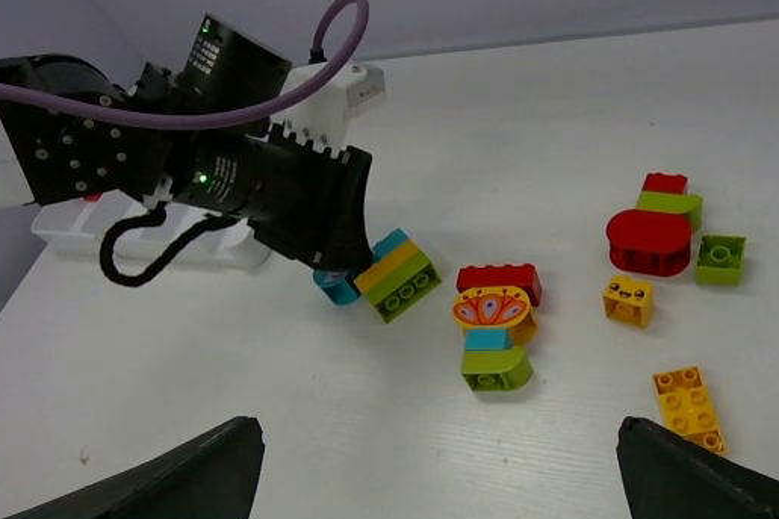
### Would a person facing the camera see the blue brick at (493, 339) to the left of the small yellow face cube at (628, 298)?
no

### Would shifting the gripper to the right, as the camera sees it, shrink its sideways misalignment with the blue brick at (493, 339)?
yes

